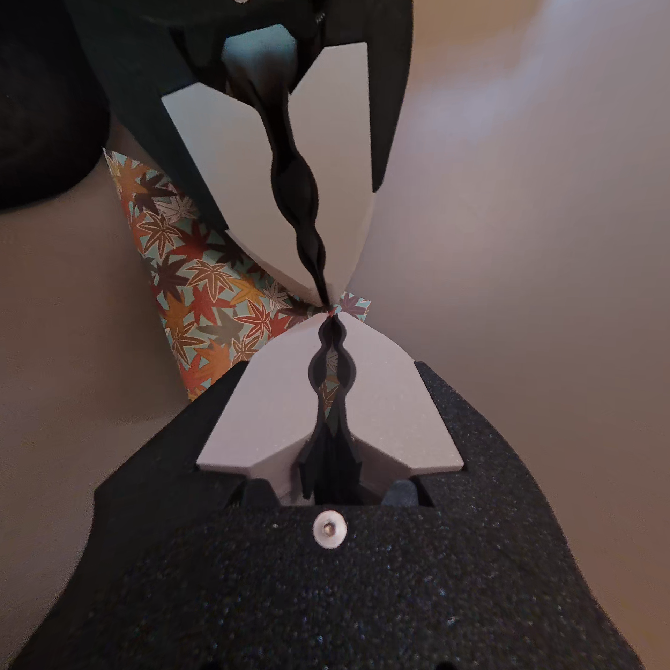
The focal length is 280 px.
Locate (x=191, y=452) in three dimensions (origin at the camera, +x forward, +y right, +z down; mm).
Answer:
(67, -34, 28)

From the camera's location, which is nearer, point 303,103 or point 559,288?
point 303,103

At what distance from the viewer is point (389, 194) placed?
0.503ft

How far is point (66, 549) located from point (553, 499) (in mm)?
240

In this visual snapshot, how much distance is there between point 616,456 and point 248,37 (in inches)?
9.13

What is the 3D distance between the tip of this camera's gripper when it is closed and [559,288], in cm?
12.0

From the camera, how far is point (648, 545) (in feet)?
0.439

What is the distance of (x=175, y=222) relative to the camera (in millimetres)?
118

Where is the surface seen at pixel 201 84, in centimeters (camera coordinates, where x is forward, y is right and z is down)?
(8.2, -3.9, -7.3)

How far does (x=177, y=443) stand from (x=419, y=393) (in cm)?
6.6

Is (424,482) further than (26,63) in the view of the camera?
No

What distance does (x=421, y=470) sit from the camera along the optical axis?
0.064m

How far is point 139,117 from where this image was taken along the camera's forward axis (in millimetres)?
85

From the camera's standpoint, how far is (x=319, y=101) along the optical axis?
3.45 inches

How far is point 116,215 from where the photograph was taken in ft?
0.508

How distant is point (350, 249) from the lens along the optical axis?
118mm

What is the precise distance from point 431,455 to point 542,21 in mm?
247

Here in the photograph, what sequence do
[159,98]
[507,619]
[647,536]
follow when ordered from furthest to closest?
[647,536], [159,98], [507,619]

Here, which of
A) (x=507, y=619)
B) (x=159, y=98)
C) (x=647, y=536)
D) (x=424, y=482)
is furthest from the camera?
(x=647, y=536)

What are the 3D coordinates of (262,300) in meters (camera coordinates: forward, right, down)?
(0.132, -0.034, -0.016)

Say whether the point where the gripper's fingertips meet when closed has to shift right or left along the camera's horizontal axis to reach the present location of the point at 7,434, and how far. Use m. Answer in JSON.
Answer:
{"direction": "left", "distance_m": 0.166}

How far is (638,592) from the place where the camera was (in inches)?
5.20

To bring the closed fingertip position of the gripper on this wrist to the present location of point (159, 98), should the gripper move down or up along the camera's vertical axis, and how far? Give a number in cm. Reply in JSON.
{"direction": "up", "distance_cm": 6.1}

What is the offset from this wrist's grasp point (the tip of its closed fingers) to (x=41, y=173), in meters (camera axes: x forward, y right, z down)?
(0.001, -0.151, -0.075)

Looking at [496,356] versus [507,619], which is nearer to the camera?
[507,619]

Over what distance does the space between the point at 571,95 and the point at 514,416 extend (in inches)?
7.06

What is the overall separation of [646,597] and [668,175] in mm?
212
